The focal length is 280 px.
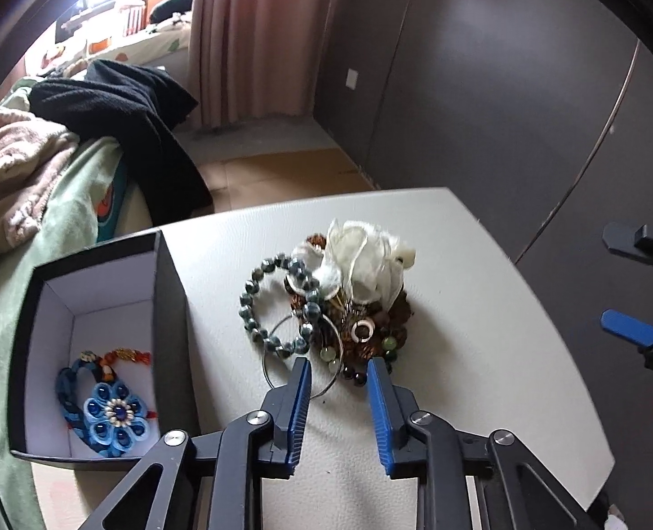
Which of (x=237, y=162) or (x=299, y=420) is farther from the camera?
(x=237, y=162)

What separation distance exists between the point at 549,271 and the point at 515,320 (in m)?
0.424

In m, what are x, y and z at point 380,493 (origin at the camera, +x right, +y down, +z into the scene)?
(0.028, 0.120, 0.107)

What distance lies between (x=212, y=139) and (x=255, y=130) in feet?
0.782

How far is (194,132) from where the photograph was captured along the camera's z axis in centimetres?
131.4

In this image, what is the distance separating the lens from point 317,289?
0.155 meters

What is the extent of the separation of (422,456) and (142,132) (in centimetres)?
69.2

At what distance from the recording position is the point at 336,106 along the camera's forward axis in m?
1.233

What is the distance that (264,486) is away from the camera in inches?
4.14

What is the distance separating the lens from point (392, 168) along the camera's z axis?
958mm

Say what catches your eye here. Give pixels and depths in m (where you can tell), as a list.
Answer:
- white fabric flower [362,259]: 0.148 m
- thin silver hoop [299,354]
- blue flower bracelet [110,408]
- grey-green bead bracelet [277,305]
- white table [470,341]: 0.175 m

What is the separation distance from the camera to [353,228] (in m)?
0.156

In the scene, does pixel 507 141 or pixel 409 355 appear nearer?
pixel 409 355

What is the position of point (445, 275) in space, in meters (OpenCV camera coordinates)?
(0.098, 0.007, 0.213)

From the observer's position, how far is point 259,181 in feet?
3.393

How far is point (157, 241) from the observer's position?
12.6cm

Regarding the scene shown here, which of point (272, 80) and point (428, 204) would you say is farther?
point (272, 80)

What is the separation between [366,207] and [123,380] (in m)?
0.243
